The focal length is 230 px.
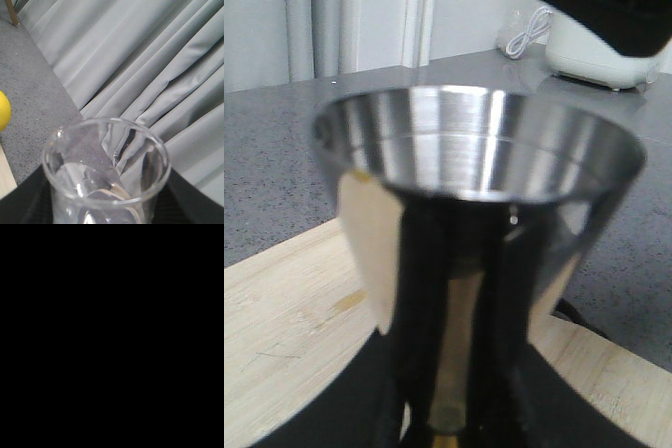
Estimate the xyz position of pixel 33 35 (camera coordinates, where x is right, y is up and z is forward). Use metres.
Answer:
(-0.283, 0.275, 0.814)

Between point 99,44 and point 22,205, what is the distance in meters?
0.67

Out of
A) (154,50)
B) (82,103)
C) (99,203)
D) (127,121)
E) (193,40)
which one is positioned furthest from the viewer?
(82,103)

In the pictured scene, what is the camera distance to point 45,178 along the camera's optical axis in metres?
0.09

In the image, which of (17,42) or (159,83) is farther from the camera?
(17,42)

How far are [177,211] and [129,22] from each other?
24.08 inches

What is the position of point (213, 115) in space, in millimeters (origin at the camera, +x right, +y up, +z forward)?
(218, -6, 504)

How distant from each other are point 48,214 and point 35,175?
0.054 feet

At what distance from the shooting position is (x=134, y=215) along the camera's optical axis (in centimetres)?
7.8

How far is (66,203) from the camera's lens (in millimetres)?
77

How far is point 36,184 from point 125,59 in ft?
1.98

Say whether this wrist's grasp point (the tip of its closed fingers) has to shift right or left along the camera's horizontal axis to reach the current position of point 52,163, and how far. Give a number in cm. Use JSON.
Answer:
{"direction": "left", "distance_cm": 2.3}

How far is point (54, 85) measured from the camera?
0.68m

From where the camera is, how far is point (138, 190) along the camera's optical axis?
0.380 ft

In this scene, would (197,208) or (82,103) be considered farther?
(82,103)

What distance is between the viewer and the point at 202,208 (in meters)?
0.07

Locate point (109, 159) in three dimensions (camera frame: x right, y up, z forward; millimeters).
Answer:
(-1, -24, 117)

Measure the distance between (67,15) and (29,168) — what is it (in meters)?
0.54

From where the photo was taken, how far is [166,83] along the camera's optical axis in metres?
0.54

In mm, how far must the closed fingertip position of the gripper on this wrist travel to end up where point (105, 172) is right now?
4

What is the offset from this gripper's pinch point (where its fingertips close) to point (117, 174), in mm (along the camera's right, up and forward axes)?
(6, -4, 5)

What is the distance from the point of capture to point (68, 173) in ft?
0.36

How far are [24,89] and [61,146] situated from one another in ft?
1.59

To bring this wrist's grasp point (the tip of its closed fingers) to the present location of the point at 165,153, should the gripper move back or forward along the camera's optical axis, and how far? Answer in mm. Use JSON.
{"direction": "back", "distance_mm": 22}

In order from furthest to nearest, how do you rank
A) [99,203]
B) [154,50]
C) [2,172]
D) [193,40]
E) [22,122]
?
[154,50] > [193,40] > [22,122] > [2,172] > [99,203]

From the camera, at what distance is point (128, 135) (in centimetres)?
10.7

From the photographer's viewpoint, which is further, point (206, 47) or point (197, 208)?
point (206, 47)
